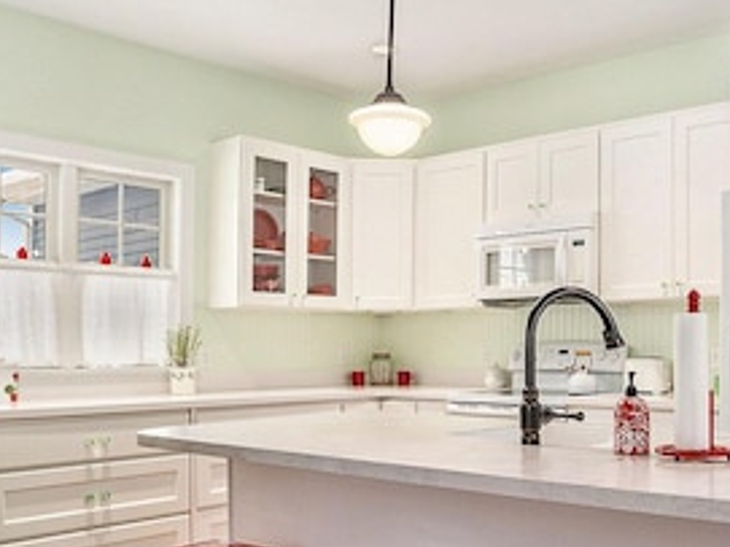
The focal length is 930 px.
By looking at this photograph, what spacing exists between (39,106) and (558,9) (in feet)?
8.02

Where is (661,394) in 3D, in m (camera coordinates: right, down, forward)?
(1.50, 0.61, 4.50)

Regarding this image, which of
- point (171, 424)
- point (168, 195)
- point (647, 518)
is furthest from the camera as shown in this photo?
point (168, 195)

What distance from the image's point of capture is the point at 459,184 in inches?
213

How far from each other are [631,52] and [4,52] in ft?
9.89

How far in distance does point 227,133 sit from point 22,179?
1.15m

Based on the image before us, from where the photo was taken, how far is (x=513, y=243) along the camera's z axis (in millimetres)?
4972

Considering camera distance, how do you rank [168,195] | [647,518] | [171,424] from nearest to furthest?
[647,518] → [171,424] → [168,195]

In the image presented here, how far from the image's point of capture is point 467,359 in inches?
222

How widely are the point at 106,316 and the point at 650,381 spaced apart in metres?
2.75

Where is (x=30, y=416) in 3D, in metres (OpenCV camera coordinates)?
(-1.30, 0.58, 3.88)

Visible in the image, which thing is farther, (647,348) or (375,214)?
(375,214)

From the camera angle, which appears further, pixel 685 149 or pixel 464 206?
pixel 464 206

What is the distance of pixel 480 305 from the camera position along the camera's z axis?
527cm

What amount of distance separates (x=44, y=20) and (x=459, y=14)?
192cm

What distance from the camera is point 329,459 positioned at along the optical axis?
1.96 meters

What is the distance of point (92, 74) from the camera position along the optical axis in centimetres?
487

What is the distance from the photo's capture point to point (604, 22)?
4459mm

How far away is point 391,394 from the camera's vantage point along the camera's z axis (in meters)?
5.36

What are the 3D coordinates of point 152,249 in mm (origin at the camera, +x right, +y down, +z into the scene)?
(-1083, -112, 5102)

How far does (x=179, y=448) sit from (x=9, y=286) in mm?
2465

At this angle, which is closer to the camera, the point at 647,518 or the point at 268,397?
the point at 647,518

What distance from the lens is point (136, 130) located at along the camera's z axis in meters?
5.00
